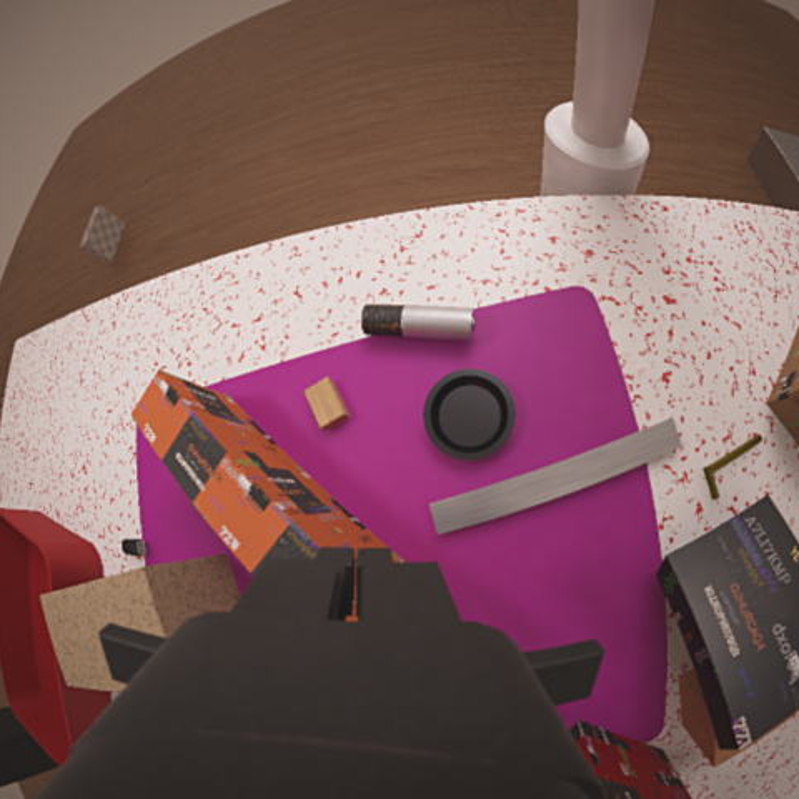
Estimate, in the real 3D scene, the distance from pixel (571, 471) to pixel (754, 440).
around 13.8 cm

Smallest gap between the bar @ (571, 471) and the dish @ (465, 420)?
around 1.6 cm

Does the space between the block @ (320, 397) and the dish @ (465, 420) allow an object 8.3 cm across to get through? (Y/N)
N

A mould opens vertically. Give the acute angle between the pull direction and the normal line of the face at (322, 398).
around 0 degrees

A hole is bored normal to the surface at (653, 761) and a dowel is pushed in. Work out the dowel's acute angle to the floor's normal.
around 90 degrees

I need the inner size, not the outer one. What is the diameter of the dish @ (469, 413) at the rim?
around 4.7 cm

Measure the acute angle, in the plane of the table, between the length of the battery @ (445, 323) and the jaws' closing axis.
around 9 degrees

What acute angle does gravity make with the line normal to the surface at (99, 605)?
around 0 degrees

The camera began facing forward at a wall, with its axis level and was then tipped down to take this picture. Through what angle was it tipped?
around 72 degrees

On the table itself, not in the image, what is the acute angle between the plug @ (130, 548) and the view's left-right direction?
around 8 degrees

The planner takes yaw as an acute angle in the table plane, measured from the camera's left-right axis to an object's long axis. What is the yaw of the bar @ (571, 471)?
around 16 degrees

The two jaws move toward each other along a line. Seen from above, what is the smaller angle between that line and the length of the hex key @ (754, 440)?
around 19 degrees

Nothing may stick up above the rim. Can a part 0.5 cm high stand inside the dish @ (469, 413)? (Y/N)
Y

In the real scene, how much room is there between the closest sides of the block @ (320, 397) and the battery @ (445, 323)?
around 3.7 cm

